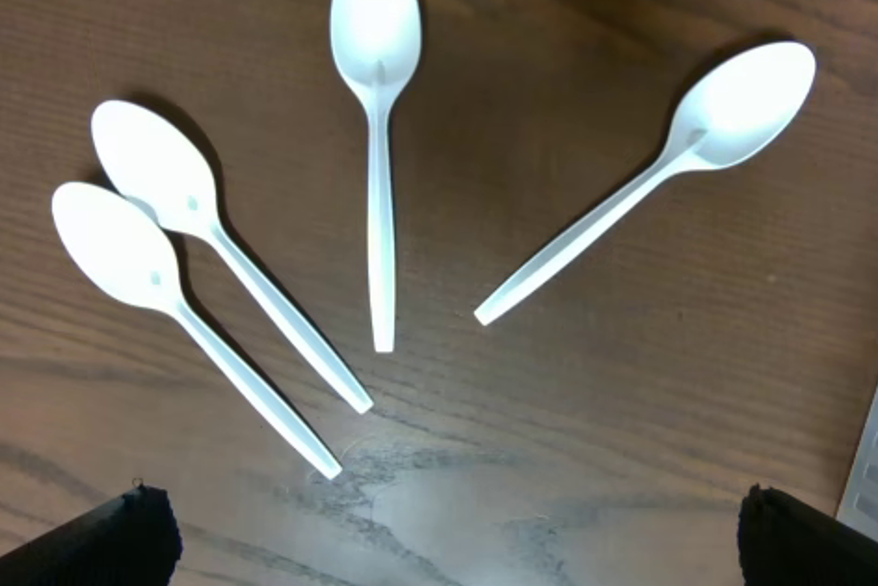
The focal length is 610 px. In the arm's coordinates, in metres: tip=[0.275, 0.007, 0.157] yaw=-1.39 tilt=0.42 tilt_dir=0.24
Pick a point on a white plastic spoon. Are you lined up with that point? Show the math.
White plastic spoon: pixel (376, 8)
Spot straight below the gripper: (457, 370)
Error right in the picture ≈ -0.035 m
Error up in the picture ≈ 0.150 m
Picture right, in the arm's axes = (cos(yaw), sin(yaw)) = (cos(-1.39), sin(-1.39)) = (0.180, -0.984)
Picture up, in the arm's axes = (-sin(yaw), cos(yaw)) = (0.984, 0.180)
Move = error right × picture right + error up × picture up = -0.035 × (0.180, -0.984) + 0.150 × (0.984, 0.180) = (0.141, 0.061) m
New position = tip + move = (0.275, 0.007) + (0.141, 0.061) = (0.416, 0.068) m
Distance to move = √(0.141² + 0.061²) = 0.154 m
Lined up (within 0.02 m)? 0.154 ≥ 0.02, so no
